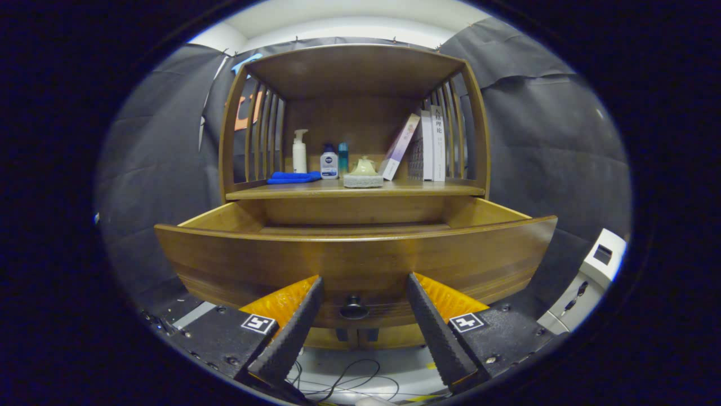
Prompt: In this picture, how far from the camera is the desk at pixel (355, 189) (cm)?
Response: 30.6 centimeters

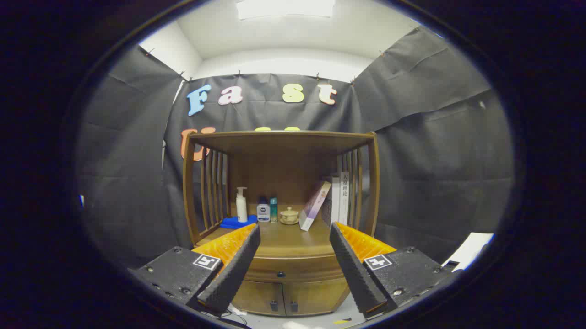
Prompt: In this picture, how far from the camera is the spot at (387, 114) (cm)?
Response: 88.7 centimeters

